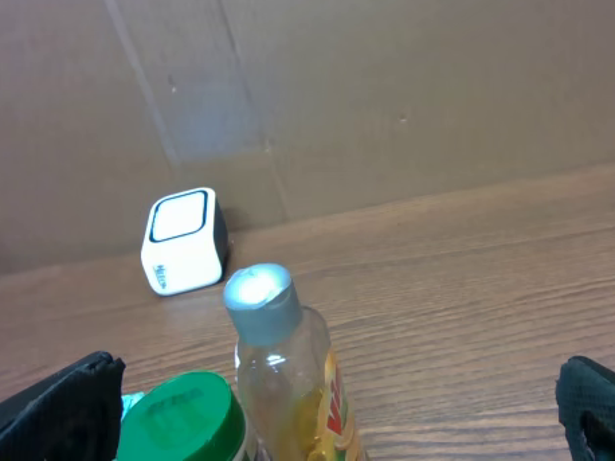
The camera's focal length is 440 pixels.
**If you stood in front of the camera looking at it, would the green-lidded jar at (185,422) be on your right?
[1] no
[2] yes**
[2] yes

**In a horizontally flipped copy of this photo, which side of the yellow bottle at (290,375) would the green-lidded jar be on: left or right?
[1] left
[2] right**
[2] right

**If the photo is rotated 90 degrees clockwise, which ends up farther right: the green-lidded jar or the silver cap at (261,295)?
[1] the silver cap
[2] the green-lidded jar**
[1] the silver cap

